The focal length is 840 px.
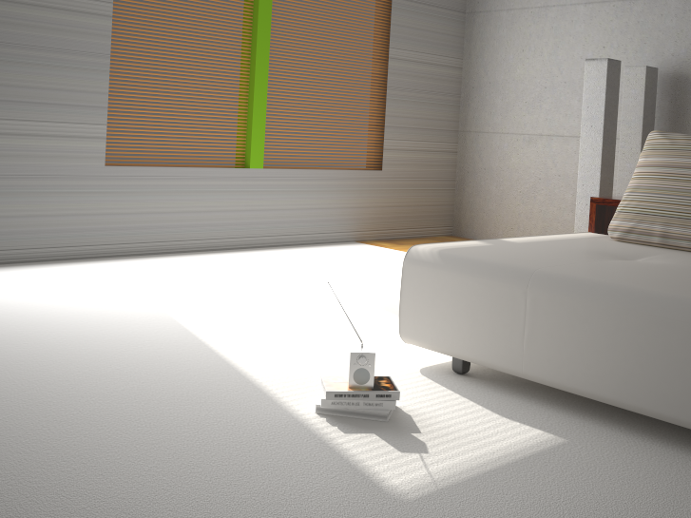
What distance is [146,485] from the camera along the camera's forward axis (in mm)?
2434

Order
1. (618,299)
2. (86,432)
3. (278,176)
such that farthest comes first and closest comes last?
(278,176)
(618,299)
(86,432)

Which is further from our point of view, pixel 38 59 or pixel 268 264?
pixel 268 264

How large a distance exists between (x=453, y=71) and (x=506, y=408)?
5734mm

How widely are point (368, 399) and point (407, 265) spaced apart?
2.77ft

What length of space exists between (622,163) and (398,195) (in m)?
2.19

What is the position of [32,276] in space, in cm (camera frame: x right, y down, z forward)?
(-194, 10, 535)

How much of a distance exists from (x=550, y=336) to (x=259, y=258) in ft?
12.0

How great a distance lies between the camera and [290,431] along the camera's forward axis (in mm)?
2902

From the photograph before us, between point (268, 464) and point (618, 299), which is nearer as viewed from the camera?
point (268, 464)

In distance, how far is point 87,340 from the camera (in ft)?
12.8

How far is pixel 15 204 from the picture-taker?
568 centimetres

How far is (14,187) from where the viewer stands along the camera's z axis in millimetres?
5657

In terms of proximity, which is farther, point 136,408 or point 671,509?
point 136,408

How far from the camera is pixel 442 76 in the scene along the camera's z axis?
8.30m

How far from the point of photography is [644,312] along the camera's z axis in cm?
291

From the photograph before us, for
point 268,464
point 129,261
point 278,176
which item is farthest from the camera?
point 278,176

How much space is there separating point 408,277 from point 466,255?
300mm

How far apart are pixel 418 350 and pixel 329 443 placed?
4.27 ft

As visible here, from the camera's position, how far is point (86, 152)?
595 centimetres

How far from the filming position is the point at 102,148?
6.02 meters

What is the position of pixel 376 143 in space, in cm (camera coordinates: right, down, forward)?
(31, -113, 814)

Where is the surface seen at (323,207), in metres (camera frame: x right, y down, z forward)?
(-0.19, -0.46, 7.50)
